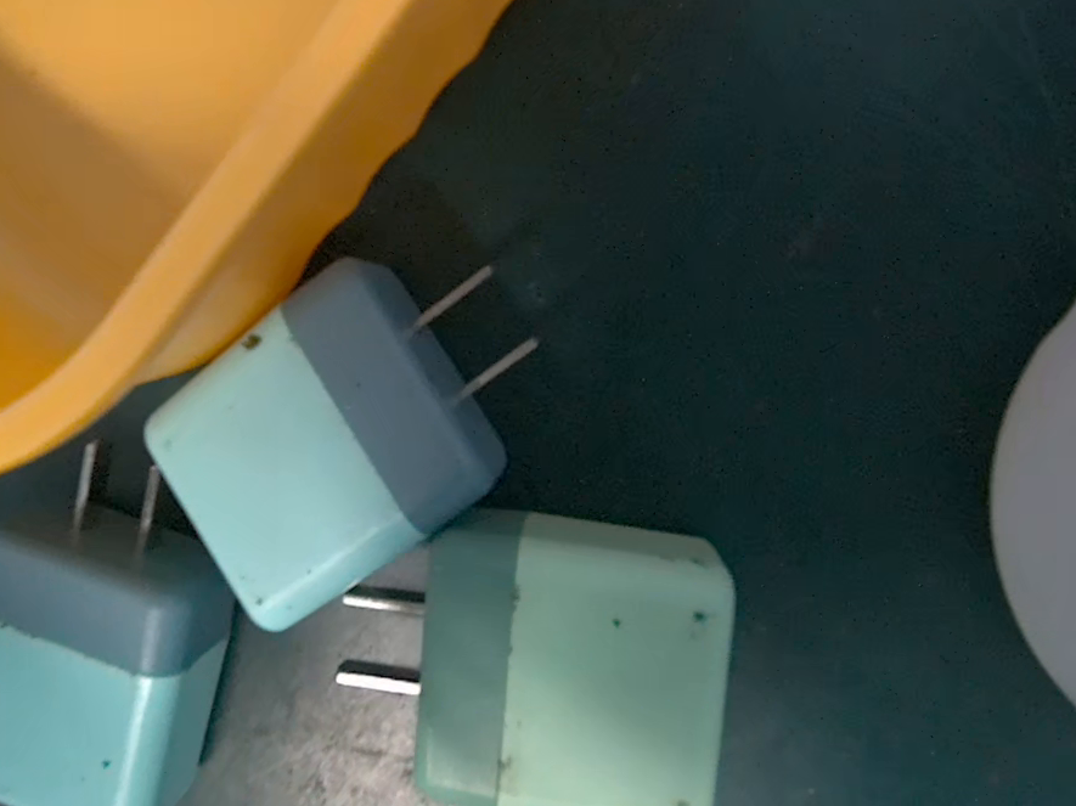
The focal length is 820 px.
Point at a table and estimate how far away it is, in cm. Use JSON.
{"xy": [845, 114], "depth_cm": 13.2}
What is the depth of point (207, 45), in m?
0.148
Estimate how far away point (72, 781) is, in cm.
13.8
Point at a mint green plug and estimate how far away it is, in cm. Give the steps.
Pixel: (575, 676)
Endpoints: (421, 652), (725, 693)
Apparent span = √((725 - 421)² + (693 - 652)²) = 307 px
Actual span ≈ 4.5 cm
Depth = focal length · actual span / apparent span = 820 · 4.5 / 307 = 12.0 cm
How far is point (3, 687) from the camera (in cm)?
13.9
